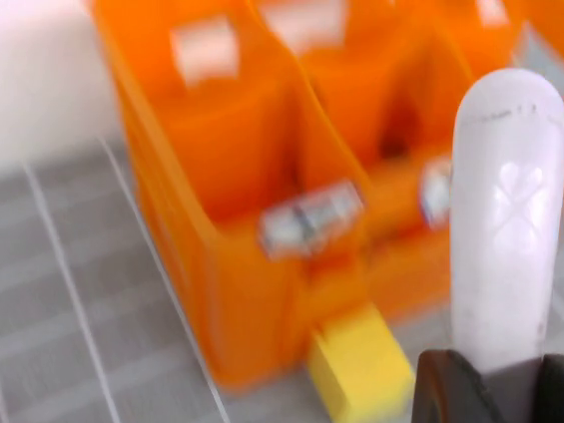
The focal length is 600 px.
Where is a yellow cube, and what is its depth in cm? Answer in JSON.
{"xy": [361, 373], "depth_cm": 27.9}
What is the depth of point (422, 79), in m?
0.30
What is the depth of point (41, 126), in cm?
36.3
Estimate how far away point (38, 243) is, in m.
0.36
